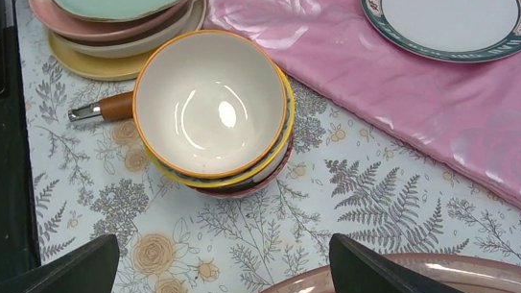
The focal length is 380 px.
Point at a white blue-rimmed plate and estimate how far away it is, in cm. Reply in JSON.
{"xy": [459, 11], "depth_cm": 42.8}
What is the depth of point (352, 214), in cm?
35.1
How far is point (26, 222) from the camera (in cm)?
38.5
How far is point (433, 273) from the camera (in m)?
0.174
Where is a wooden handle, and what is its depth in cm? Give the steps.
Location: (115, 109)
Opposite edges: (115, 95), (120, 119)
Apparent size = sqrt((120 - 115)**2 + (119 - 95)**2) = 25 px
Physical size ~ 2.5 cm
Distance = focal length * physical size / apparent size = 380 * 2.5 / 25 = 38.0 cm
